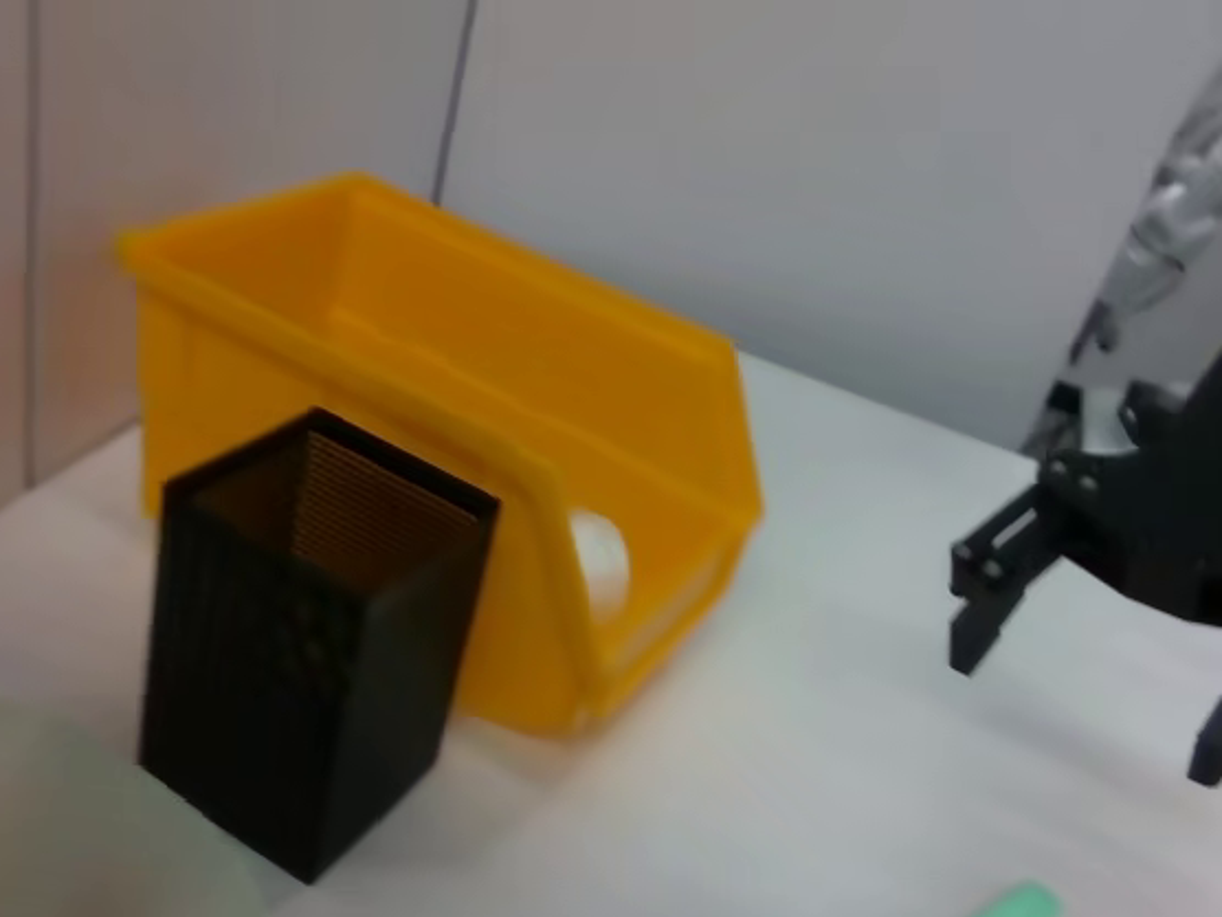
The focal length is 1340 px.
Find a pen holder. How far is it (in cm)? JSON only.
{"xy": [271, 608], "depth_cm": 36.2}
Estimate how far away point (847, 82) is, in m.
0.754
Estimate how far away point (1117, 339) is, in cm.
181.8
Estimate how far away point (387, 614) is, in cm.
35.9
